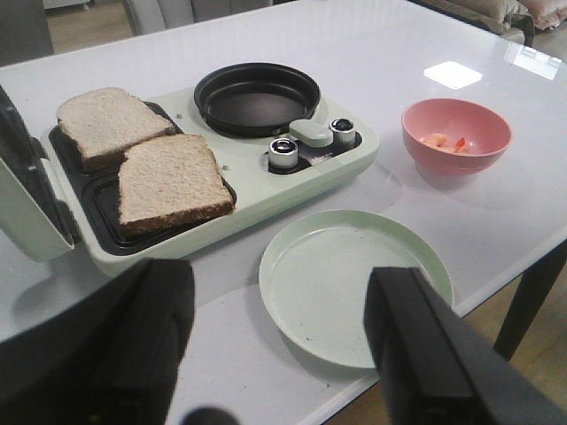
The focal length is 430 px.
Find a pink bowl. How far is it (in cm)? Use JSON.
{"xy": [457, 119], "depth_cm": 61.0}
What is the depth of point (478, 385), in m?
0.07
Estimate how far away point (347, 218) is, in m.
0.49
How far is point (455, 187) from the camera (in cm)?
55.8
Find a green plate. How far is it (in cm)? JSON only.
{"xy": [317, 263], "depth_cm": 45.5}
